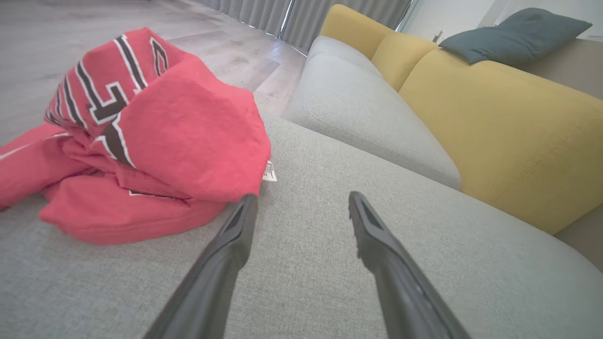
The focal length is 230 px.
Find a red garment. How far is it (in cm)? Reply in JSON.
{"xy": [160, 154], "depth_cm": 15.7}
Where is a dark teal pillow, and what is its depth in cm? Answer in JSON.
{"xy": [534, 32], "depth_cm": 89.7}
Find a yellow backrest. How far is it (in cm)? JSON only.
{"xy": [514, 124], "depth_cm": 64.4}
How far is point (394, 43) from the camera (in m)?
1.981
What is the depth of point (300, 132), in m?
0.422
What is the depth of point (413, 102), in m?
1.271
